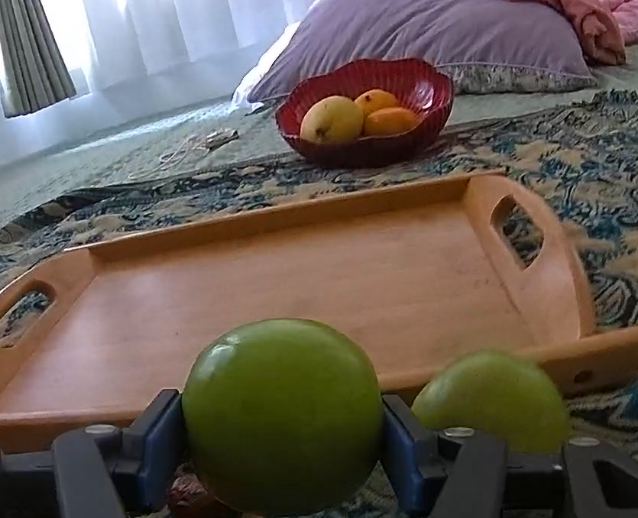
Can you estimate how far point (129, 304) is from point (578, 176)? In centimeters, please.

36.3 centimeters

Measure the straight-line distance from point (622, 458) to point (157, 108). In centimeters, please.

192.2 centimeters

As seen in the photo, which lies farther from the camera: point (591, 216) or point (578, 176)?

point (578, 176)

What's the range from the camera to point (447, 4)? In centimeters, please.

98.8 centimeters

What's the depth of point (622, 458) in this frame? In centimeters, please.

7.9 centimeters

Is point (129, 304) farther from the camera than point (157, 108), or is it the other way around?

point (157, 108)

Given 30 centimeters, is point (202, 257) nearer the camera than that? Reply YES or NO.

NO

